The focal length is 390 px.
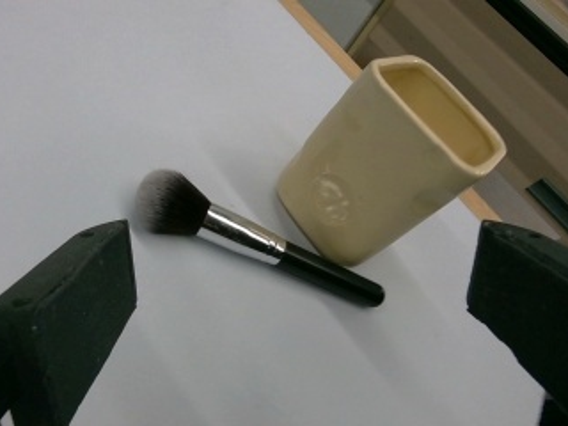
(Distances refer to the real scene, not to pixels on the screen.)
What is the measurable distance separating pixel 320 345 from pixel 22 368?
0.178 meters

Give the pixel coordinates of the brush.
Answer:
(247,236)

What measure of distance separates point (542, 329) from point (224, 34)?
35.7 cm

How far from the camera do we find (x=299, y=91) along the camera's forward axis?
0.367 metres

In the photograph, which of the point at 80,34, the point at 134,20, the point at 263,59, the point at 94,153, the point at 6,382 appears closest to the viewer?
the point at 6,382

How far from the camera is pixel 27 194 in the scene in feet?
0.590

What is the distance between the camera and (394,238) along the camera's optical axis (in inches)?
9.00

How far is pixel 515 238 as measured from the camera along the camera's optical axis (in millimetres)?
83

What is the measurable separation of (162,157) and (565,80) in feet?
4.251

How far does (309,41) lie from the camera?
0.444 m

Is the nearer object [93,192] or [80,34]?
[93,192]

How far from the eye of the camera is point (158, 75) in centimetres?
27.7

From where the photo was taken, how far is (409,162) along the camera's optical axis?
0.630ft

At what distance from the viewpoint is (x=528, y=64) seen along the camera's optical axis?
1.171 metres

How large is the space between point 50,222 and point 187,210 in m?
0.064

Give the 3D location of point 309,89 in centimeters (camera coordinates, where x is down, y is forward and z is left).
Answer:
(-12.1, 38.0, -2.5)

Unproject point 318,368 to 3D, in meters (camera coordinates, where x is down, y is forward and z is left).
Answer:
(0.084, 0.208, -0.018)

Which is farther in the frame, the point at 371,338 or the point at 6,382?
the point at 371,338
